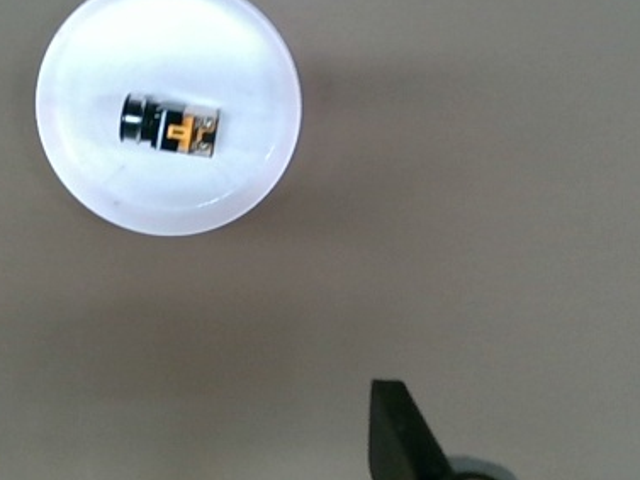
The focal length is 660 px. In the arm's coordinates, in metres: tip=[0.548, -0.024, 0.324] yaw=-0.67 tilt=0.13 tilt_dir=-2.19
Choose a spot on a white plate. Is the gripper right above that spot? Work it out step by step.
White plate: pixel (167, 36)
Where the gripper would land: (203, 139)
Error right in the image ≈ -0.025 m
Error up in the image ≈ 0.068 m
Image right, in the arm's axes = (cos(yaw), sin(yaw)) = (cos(-0.67), sin(-0.67)) = (0.784, -0.621)
Image up, in the arm's axes = (-sin(yaw), cos(yaw)) = (0.621, 0.784)
Move = error right × image right + error up × image up = -0.025 × (0.784, -0.621) + 0.068 × (0.621, 0.784) = (0.023, 0.069) m
Goal = tip + move = (0.548, -0.024) + (0.023, 0.069) = (0.571, 0.045) m
Distance to move = √(0.023² + 0.069²) = 0.073 m
Lined up (within 0.02 m)? 0.073 ≥ 0.02, so no
